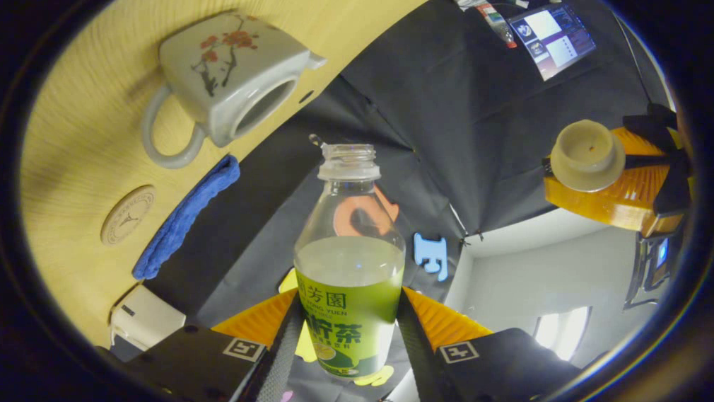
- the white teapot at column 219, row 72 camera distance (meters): 0.064
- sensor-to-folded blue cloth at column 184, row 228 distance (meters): 0.344
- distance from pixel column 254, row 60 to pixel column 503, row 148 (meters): 1.379
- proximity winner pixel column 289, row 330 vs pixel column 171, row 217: pixel column 289, row 330
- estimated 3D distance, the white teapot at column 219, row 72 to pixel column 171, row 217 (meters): 0.360
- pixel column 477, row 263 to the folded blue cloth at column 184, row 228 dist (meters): 2.612
